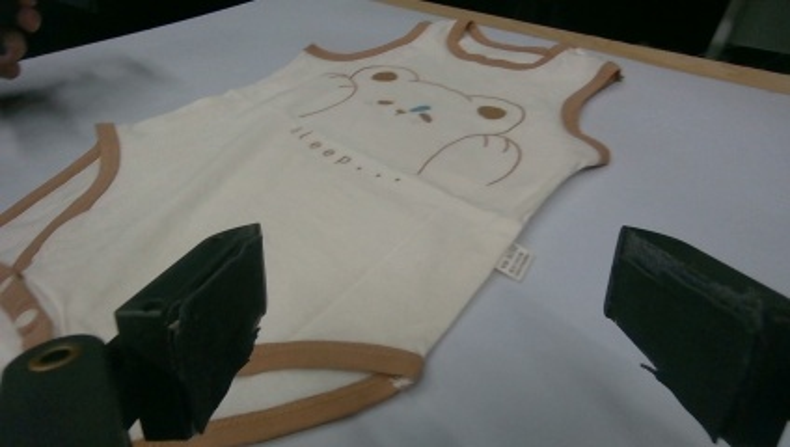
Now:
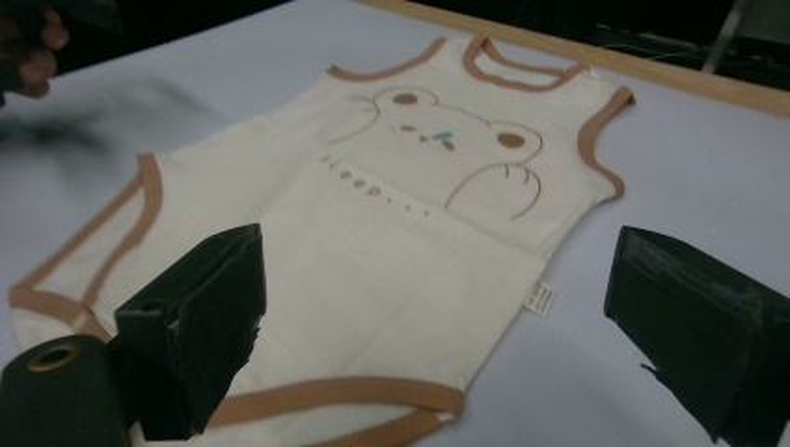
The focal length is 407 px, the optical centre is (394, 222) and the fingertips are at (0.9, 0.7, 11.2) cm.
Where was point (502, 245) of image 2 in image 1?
[476, 209]
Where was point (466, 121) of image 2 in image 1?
[446, 96]
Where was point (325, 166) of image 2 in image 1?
[294, 137]
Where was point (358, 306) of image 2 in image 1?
[315, 270]
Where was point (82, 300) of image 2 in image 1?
[14, 265]
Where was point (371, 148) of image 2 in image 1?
[345, 120]
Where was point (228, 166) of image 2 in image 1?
[192, 136]
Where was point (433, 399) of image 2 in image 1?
[389, 365]
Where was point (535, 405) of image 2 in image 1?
[504, 371]
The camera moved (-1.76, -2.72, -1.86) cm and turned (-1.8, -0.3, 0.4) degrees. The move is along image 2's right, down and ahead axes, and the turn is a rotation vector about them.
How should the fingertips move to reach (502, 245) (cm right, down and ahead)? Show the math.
Same point in image 1: (476, 209)
Lens distortion: small
Without the rotation = (476, 209) rotated by (1.8, 0.3, -0.4) degrees = (478, 196)
Shift in y = 196 - 245 = -49 px
Pixels from centre = 196 - 222 = -26 px
Depth = (focal length × move down - pixels from centre × move ahead) / shift = (407 × (-2.72) - (-26) × (-1.86)) / (-49) = (-1107.04 - 48.36) / (-49) = -1155.4 / (-49) = 23.6 cm
Right of the camera = (x - centre x) × depth / focal length = (502 - 394) × 23.6 / 407 = 6.3 cm
Down from the camera = (y - centre y) × depth / focal length = (245 - 222) × 23.6 / 407 = 1.3 cm
Offset = (right, down, depth) - fingertips = (6.3, 1.3, 23.6) - (0.9, 0.7, 11.2) = (5.4, 0.6, 12.4) cm
Would closing now pinch that exact spot? no
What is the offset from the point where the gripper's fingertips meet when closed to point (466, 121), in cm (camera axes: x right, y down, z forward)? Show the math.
Same point in image 1: (446, 96)
Lens distortion: small
Without the rotation = (446, 96) rotated by (1.8, 0.3, -0.4) degrees = (448, 81)
Shift in y = 81 - 121 = -40 px
Pixels from centre = 81 - 222 = -141 px
Depth = (focal length × move down - pixels from centre × move ahead) / shift = (407 × (-2.72) - (-141) × (-1.86)) / (-40) = (-1107.04 - 262.26) / (-40) = -1369.3 / (-40) = 34.2 cm
Right of the camera = (x - centre x) × depth / focal length = (466 - 394) × 34.2 / 407 = 6.1 cm
Down from the camera = (y - centre y) × depth / focal length = (121 - 222) × 34.2 / 407 = -8.5 cm
Offset = (right, down, depth) - fingertips = (6.1, -8.5, 34.2) - (0.9, 0.7, 11.2) = (5.2, -9.2, 23.0) cm
Would closing now pinch that exact spot? no
